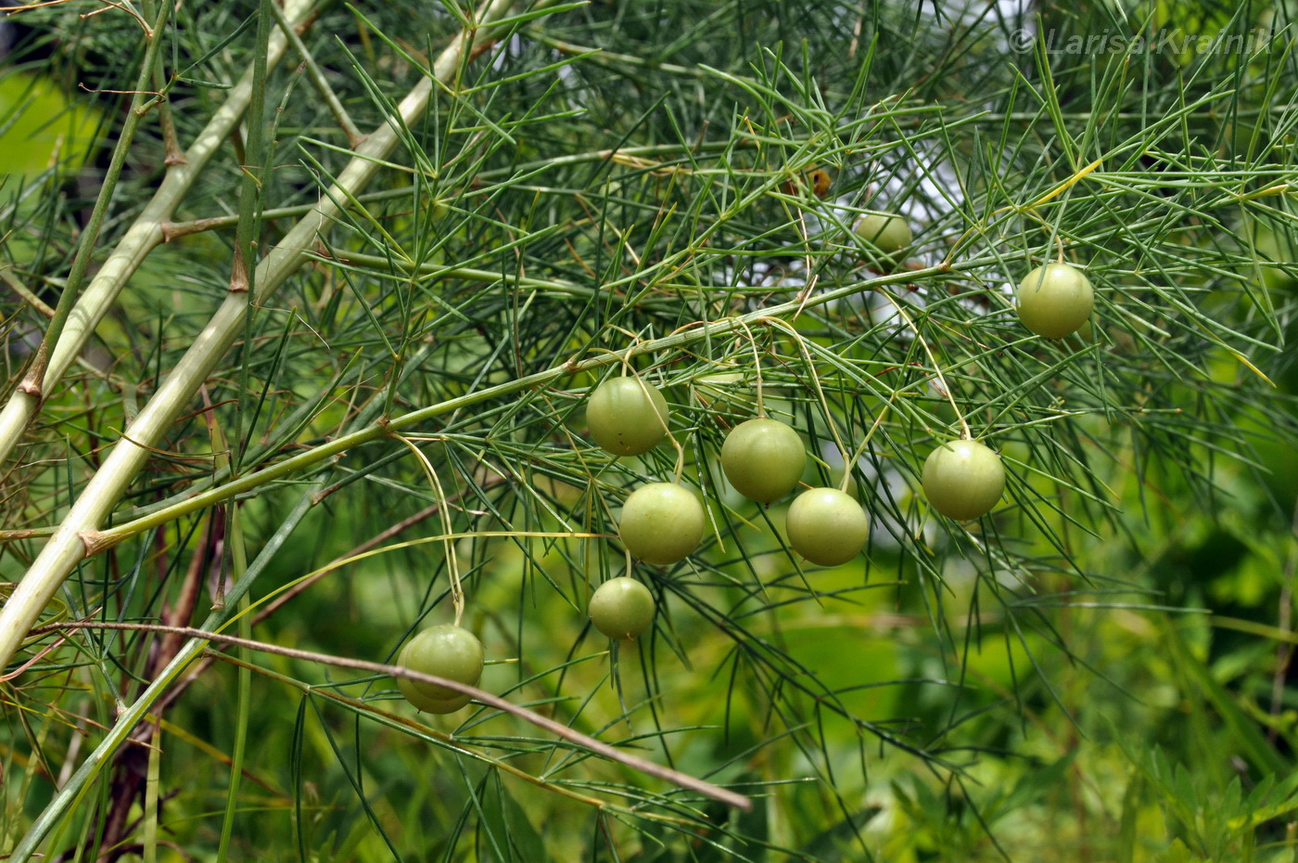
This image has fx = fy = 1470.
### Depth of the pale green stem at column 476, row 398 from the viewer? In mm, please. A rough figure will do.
147

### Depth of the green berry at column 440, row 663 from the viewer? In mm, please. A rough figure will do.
141

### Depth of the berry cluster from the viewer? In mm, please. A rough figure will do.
142

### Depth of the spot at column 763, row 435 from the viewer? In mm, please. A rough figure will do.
142

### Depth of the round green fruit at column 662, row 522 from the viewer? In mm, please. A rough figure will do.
141

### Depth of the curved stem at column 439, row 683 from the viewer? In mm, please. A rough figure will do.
122

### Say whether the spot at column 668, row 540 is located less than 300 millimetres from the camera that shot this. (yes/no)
Yes.

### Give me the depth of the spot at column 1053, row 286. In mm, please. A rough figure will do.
146

